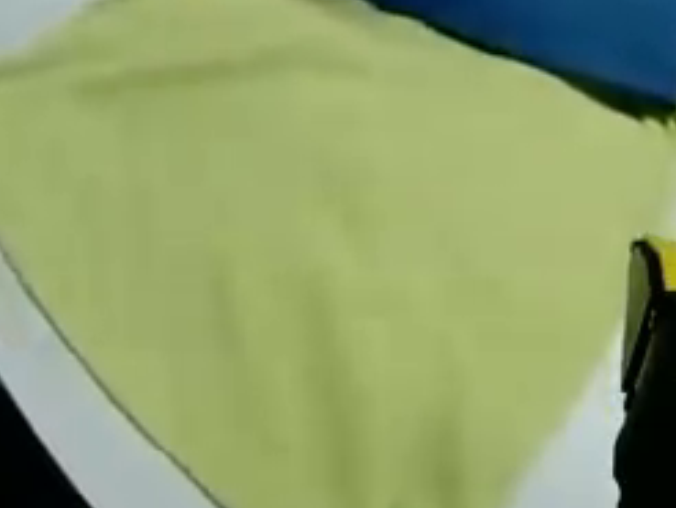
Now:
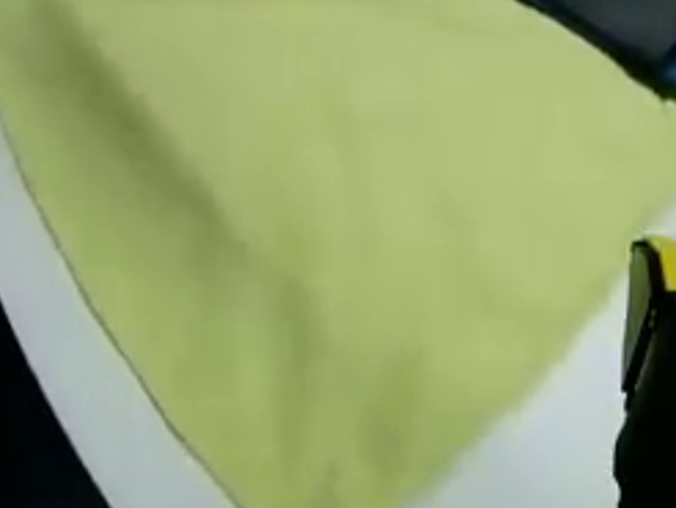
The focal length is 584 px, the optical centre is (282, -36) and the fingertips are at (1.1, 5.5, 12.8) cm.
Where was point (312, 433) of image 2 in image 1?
[371, 486]
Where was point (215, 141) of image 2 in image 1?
[214, 224]
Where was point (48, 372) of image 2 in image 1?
[77, 469]
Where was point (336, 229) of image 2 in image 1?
[350, 290]
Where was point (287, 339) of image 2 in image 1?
[323, 401]
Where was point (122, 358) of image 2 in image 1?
[157, 447]
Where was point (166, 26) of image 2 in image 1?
[142, 118]
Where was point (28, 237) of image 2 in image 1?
[37, 341]
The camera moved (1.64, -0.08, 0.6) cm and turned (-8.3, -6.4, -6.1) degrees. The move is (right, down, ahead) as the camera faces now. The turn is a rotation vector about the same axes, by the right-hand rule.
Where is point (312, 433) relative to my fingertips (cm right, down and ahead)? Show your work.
Match in image 1: (371, 486)
Lens distortion: too large to triangulate
Depth by eye ≈ 14.6 cm
Right of the camera ≈ 1.0 cm
Down from the camera ≈ 15.5 cm
From the fingertips = (right, down, depth) - fingertips = (1.0, 15.5, 14.6) - (1.1, 5.5, 12.8) = (-0.1, 10.0, 1.8) cm
Would the fingertips close on that exact spot? no
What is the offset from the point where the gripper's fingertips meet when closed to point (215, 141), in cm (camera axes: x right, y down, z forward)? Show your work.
Match in image 1: (214, 224)
Lens distortion: too large to triangulate
Depth by eye ≈ 24.2 cm
Right of the camera ≈ -2.9 cm
Down from the camera ≈ 7.6 cm
From the fingertips = (right, down, depth) - fingertips = (-2.9, 7.6, 24.2) - (1.1, 5.5, 12.8) = (-4.0, 2.1, 11.4) cm
Would the fingertips close on that exact spot? no
